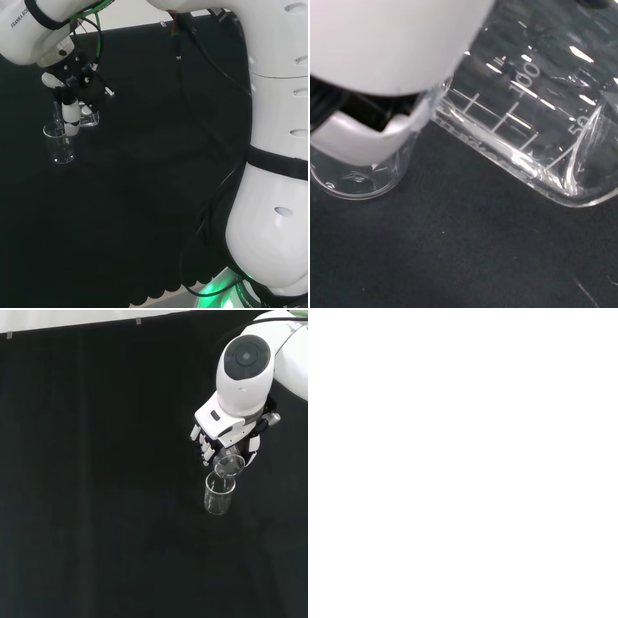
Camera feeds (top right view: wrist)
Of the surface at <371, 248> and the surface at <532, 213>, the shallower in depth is the surface at <371, 248>.
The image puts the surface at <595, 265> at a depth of 24.1 centimetres.
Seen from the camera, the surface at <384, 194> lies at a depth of 22.6 centimetres.
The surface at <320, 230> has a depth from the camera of 20.6 centimetres.
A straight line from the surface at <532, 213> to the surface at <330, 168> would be 12.5 centimetres long.
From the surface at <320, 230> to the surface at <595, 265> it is 16.1 centimetres.
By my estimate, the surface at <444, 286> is 20.9 centimetres from the camera.
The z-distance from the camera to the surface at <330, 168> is 22.4 centimetres.
